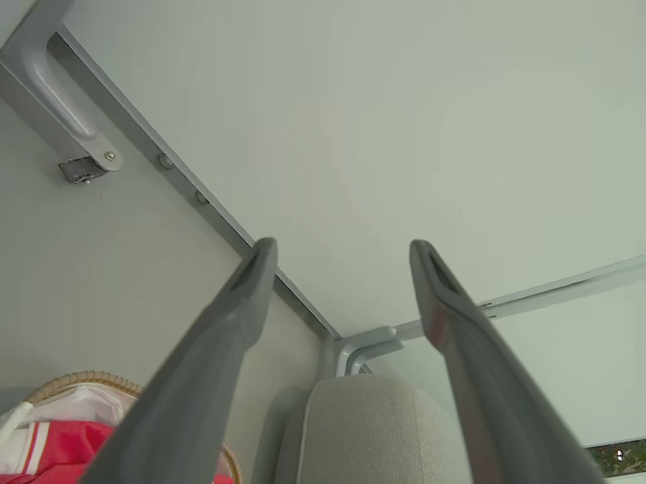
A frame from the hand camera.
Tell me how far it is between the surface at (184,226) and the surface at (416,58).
551mm
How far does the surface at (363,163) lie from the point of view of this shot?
604mm
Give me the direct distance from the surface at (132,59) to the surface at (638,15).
761mm
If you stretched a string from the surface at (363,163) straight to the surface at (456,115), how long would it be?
178mm
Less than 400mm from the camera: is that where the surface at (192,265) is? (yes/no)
no
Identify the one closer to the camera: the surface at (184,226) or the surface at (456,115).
the surface at (456,115)
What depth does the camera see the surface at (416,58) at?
478mm
